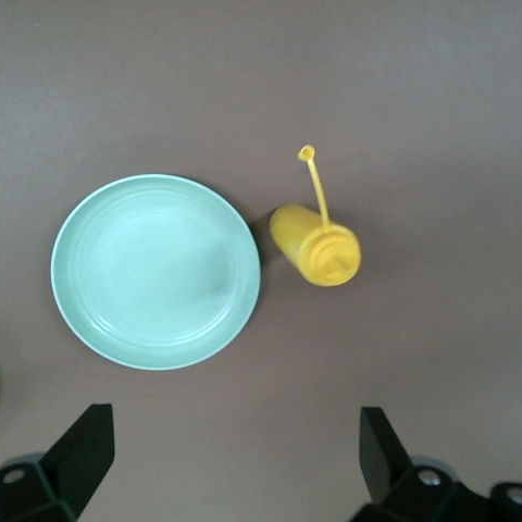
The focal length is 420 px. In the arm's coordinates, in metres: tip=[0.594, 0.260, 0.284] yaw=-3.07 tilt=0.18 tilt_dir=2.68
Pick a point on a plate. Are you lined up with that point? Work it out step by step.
Plate: at (156, 260)
Where the gripper would land: (212, 265)
Error right in the image ≈ -0.057 m
Error up in the image ≈ 0.007 m
Image right, in the arm's axes = (cos(yaw), sin(yaw)) = (cos(-3.07), sin(-3.07)) = (-0.997, -0.072)
Image up, in the arm's axes = (-sin(yaw), cos(yaw)) = (0.072, -0.997)
Move = error right × image right + error up × image up = -0.057 × (-0.997, -0.072) + 0.007 × (0.072, -0.997) = (0.057, -0.003) m
Target = tip + move = (0.594, 0.260) + (0.057, -0.003) = (0.651, 0.257) m
Length of the move = √(0.057² + (-0.003)²) = 0.057 m
Lined up (within 0.02 m)? 0.057 ≥ 0.02, so no
